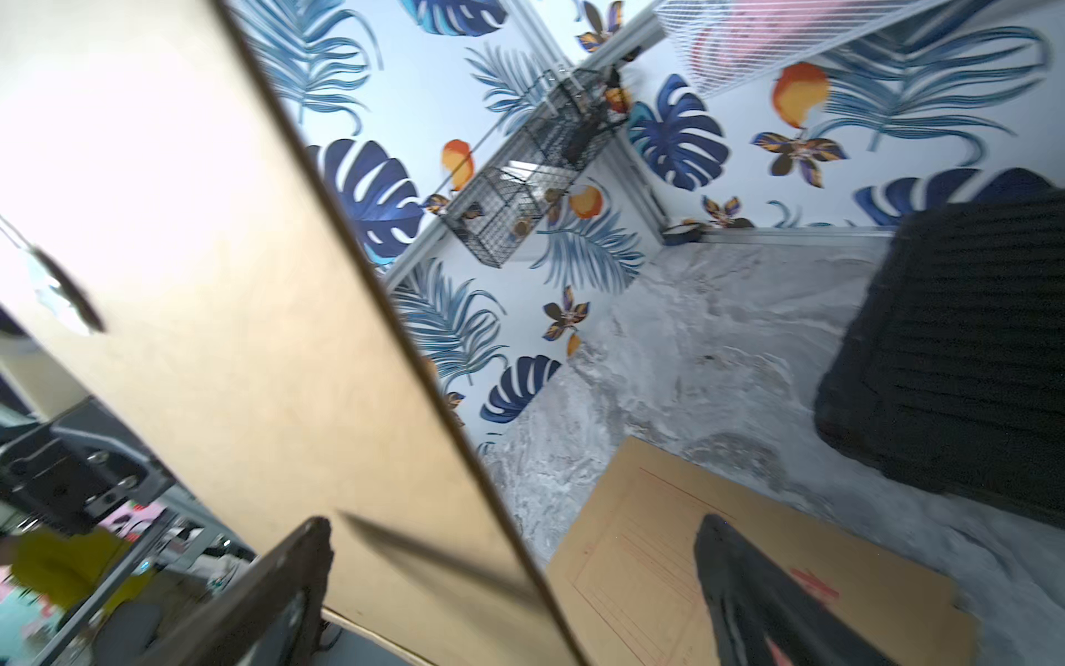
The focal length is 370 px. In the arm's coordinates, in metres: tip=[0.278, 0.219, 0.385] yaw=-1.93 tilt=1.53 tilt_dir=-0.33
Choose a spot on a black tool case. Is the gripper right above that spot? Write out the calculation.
Black tool case: at (941, 394)
Spot straight below the gripper: (518, 538)
Error right in the picture ≈ 0.203 m
Error up in the picture ≈ 0.185 m
Picture right, in the arm's axes = (cos(yaw), sin(yaw)) = (cos(-1.93), sin(-1.93)) = (-0.352, -0.936)
Picture up, in the arm's axes = (-sin(yaw), cos(yaw)) = (0.936, -0.352)
Move = error right · picture right + error up · picture up = 0.203 · (-0.352, -0.936) + 0.185 · (0.936, -0.352) = (0.102, -0.255) m
Goal = tip + move = (0.278, 0.219) + (0.102, -0.255) = (0.380, -0.036) m
Length of the move = √(0.102² + (-0.255)²) = 0.275 m
Lined up (within 0.02 m)? 0.275 ≥ 0.02, so no
